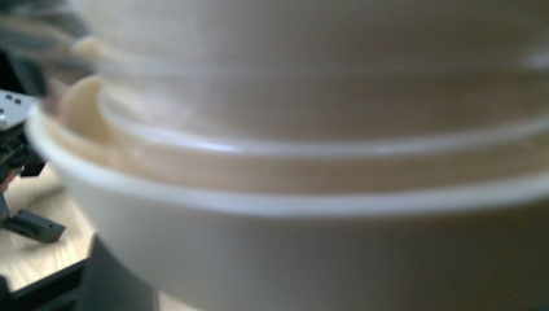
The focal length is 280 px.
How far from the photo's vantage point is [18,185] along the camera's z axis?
0.347 metres

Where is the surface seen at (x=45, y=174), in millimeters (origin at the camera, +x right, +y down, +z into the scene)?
(-303, 24, 371)

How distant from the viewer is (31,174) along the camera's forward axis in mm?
306

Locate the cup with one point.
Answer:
(324, 258)

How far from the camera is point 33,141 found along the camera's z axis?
29.4 centimetres

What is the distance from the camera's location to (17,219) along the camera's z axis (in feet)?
0.798

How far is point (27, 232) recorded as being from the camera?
246 millimetres

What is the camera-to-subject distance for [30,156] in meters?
0.291

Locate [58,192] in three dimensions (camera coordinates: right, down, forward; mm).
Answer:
(-261, 44, 339)

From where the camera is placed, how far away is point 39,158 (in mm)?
300

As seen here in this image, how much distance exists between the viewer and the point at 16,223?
0.242 metres
